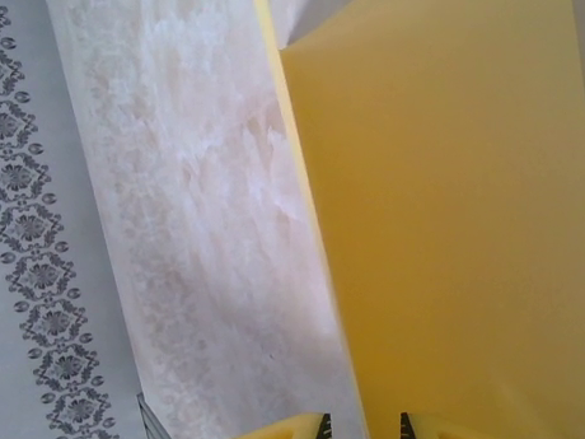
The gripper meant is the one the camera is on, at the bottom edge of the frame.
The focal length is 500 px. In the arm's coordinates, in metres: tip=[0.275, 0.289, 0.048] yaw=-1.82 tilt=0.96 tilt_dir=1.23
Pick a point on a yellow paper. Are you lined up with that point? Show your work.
Yellow paper: pixel (433, 101)
Where the gripper would land, going straight down: (495, 370)
Gap right in the image ≈ -0.023 m
Gap up in the image ≈ 0.057 m
Image right, in the arm's axes = (cos(yaw), sin(yaw)) = (cos(-1.82), sin(-1.82)) = (-0.247, -0.969)
Image up, in the arm's axes = (-sin(yaw), cos(yaw)) = (0.969, -0.247)
Move = gap right × image right + gap up × image up = -0.023 × (-0.247, -0.969) + 0.057 × (0.969, -0.247) = (0.061, 0.008) m
Target = tip + move = (0.275, 0.289) + (0.061, 0.008) = (0.336, 0.297) m
Length of the move = √(0.061² + 0.008²) = 0.062 m
Lined up (within 0.02 m)? 0.062 ≥ 0.02, so no
